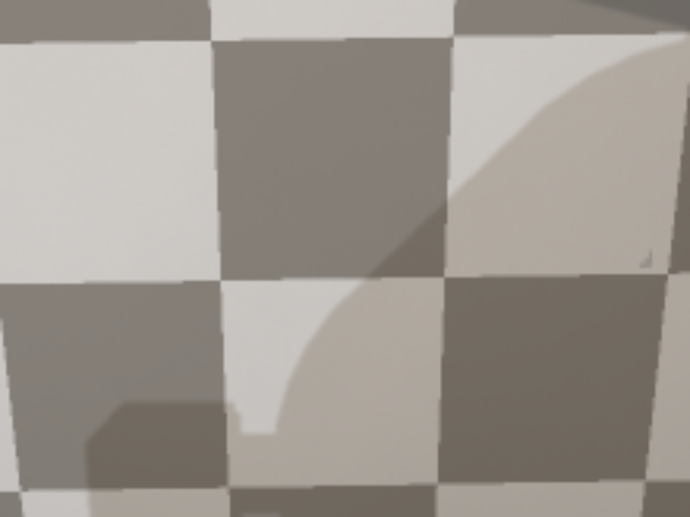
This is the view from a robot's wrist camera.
[request] Can you tell how far pixel (430, 389) is from the camera, in mm? Return JSON.
[reply] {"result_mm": 146}
[request] Guess how far pixel (247, 26) is from the lens. Report lengths in mm. Return JSON.
[reply] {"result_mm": 136}
[request] distance camera pixel (461, 89)
Report lengths in mm. Return JSON.
[reply] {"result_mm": 139}
[request] From where this photo was taken, how far away is pixel (653, 401), in mm? Return JSON.
[reply] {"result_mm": 149}
[request] Tell me the distance from the viewpoint to pixel (86, 316). Report lengths in mm. Return JSON.
[reply] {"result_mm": 140}
[request] Distance of pixel (568, 181) from the lens, in mm? Return JSON.
[reply] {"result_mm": 142}
[request] dist pixel (430, 389) to pixel (653, 401), in mm? Return JSON.
[reply] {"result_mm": 37}
[request] Distance of pixel (672, 357) from the lens, in mm? Return JSON.
[reply] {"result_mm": 148}
